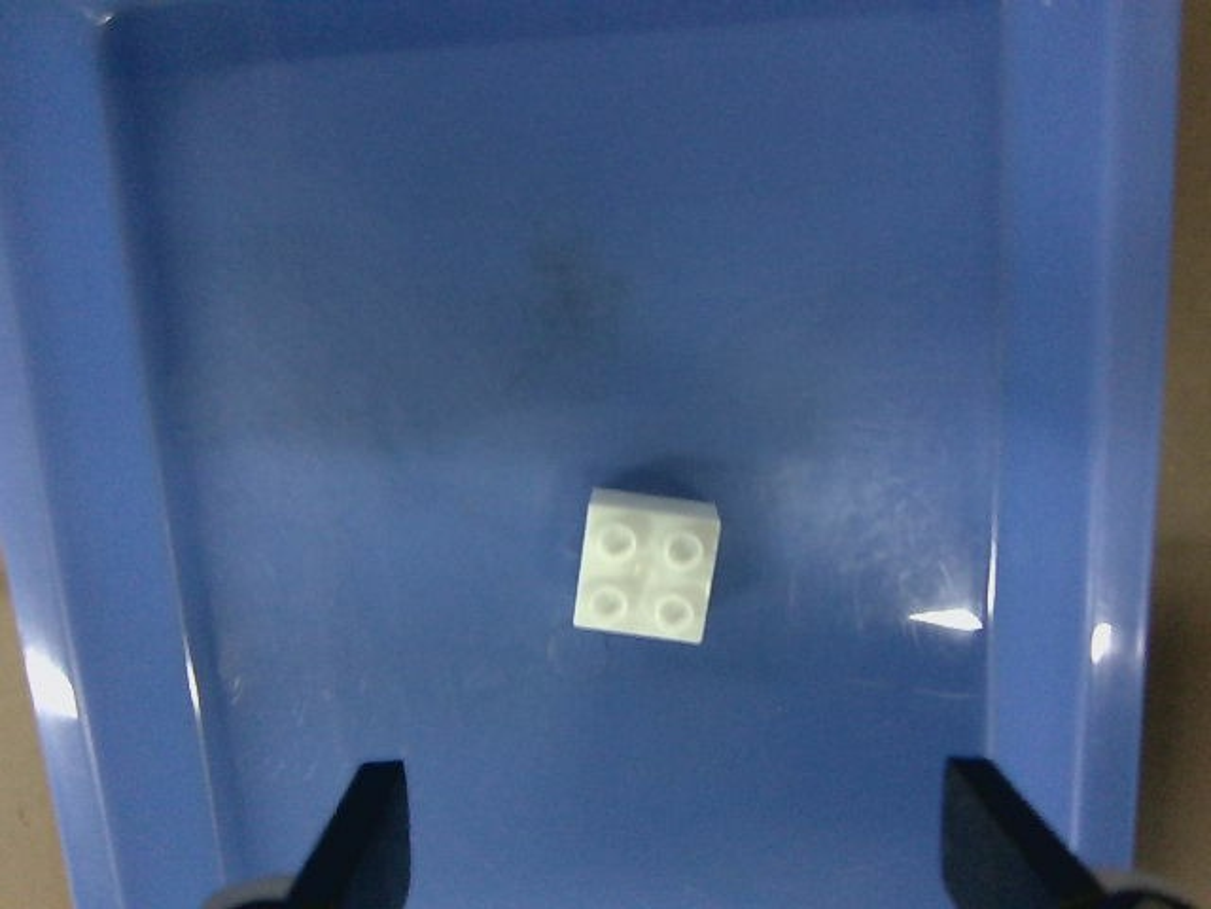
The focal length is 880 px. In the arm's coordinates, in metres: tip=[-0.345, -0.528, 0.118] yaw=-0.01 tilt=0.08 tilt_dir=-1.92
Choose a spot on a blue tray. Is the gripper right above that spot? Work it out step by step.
Blue tray: at (371, 279)
Where the gripper would land: (662, 604)
Gap right in the image ≈ -0.086 m
Gap up in the image ≈ 0.091 m
Image right, in the arm's axes = (cos(yaw), sin(yaw)) = (cos(-0.01), sin(-0.01)) = (1.000, -0.010)
Image up, in the arm's axes = (-sin(yaw), cos(yaw)) = (0.010, 1.000)
Move = gap right · image right + gap up · image up = -0.086 · (1.000, -0.010) + 0.091 · (0.010, 1.000) = (-0.085, 0.092) m
New position = tip + move = (-0.345, -0.528) + (-0.085, 0.092) = (-0.430, -0.436) m
Distance to move = √((-0.085)² + 0.092²) = 0.125 m
Lined up (within 0.02 m)? 0.125 ≥ 0.02, so no
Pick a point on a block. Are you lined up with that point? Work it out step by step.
Block: at (649, 550)
Where the gripper would land: (662, 604)
Gap right in the image ≈ -0.003 m
Gap up in the image ≈ 0.015 m
Image right, in the arm's axes = (cos(yaw), sin(yaw)) = (cos(-0.01), sin(-0.01)) = (1.000, -0.010)
Image up, in the arm's axes = (-sin(yaw), cos(yaw)) = (0.010, 1.000)
Move = gap right · image right + gap up · image up = -0.003 · (1.000, -0.010) + 0.015 · (0.010, 1.000) = (-0.003, 0.015) m
New position = tip + move = (-0.345, -0.528) + (-0.003, 0.015) = (-0.348, -0.513) m
Distance to move = √((-0.003)² + 0.015²) = 0.015 m
Lined up (within 0.02 m)? 0.015 < 0.02, so yes
